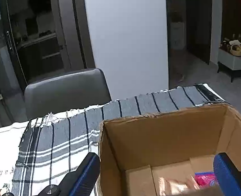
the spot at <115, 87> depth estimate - 1.47 m.
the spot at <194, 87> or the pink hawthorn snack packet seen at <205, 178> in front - The pink hawthorn snack packet seen at <205, 178>.
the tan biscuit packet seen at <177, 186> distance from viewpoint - 0.27 m.
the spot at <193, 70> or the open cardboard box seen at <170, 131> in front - The open cardboard box seen at <170, 131>.
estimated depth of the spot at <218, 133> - 0.30 m.
